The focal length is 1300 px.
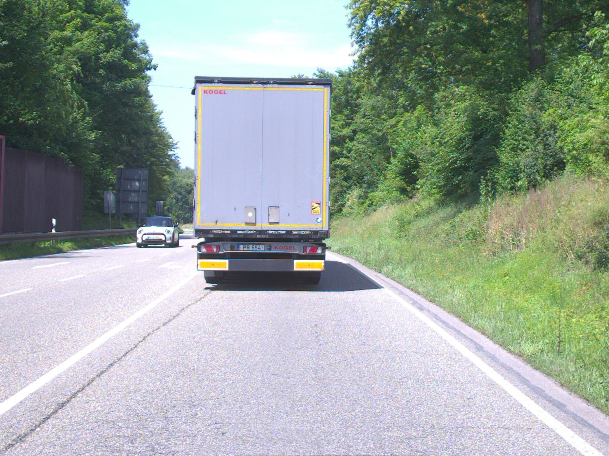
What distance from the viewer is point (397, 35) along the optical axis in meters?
51.2

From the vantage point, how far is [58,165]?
60188 millimetres

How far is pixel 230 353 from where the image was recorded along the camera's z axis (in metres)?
13.8

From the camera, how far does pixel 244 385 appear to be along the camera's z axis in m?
11.4

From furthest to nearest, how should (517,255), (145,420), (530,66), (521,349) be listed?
(530,66) > (517,255) > (521,349) > (145,420)

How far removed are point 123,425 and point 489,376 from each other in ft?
14.2

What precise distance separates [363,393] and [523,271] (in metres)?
14.4

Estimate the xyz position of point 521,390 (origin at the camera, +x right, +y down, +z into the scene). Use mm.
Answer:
(1882, 1401, 11300)

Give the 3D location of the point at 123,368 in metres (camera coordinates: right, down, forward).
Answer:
(-1.72, 1.32, 12.38)

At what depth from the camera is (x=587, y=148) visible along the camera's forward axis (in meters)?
30.5

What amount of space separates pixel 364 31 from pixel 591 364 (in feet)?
124

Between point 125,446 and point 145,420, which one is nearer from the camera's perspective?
point 125,446

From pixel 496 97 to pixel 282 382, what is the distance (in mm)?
38215

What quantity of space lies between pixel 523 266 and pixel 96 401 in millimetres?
16031

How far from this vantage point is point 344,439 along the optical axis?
876 centimetres

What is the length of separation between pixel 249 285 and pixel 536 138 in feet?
50.2

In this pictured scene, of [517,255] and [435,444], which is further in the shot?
[517,255]

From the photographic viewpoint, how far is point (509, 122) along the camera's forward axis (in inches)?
1838

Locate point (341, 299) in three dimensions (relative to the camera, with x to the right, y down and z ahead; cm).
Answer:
(62, 120, 2214)

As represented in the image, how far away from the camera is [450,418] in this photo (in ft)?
32.0

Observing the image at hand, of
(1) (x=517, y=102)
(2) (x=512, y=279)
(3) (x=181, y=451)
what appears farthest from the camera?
(1) (x=517, y=102)

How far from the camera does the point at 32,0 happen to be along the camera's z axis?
181 ft

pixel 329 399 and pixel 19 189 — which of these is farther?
pixel 19 189
